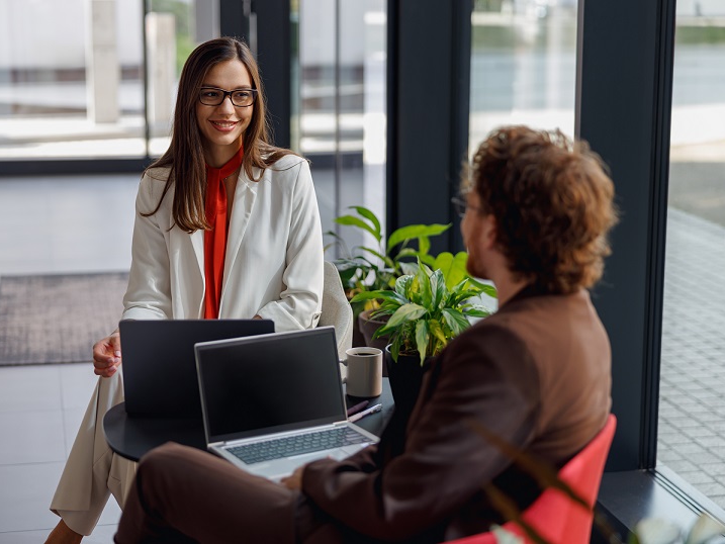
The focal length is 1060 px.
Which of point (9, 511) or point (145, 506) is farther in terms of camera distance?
point (9, 511)

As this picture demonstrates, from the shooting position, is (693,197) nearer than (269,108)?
Yes

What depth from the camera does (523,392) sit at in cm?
162

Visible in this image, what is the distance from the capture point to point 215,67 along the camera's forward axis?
2.79 m

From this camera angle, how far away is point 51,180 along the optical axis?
442 inches

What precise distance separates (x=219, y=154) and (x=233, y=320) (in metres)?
0.82

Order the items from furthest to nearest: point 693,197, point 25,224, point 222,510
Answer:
point 25,224
point 693,197
point 222,510

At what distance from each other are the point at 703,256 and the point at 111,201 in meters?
7.87

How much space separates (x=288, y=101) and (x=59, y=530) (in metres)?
4.60

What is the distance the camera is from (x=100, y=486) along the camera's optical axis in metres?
2.84

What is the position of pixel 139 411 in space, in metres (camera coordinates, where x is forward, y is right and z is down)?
(2.30, -0.48, 0.30)

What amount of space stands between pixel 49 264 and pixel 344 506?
6009 mm

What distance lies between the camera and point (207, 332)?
222cm

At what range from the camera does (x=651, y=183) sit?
116 inches

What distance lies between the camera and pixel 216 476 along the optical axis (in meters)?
1.90

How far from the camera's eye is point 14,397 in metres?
4.53

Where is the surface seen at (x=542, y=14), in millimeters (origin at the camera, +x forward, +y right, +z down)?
(3720, 629, -900)

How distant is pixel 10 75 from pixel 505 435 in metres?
11.1

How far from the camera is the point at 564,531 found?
1.76 metres

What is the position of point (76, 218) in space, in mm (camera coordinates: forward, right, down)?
(9051, -2446, -454)

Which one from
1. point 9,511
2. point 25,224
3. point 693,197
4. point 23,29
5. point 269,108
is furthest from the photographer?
point 23,29

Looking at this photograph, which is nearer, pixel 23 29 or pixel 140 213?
pixel 140 213

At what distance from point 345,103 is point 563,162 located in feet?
13.7
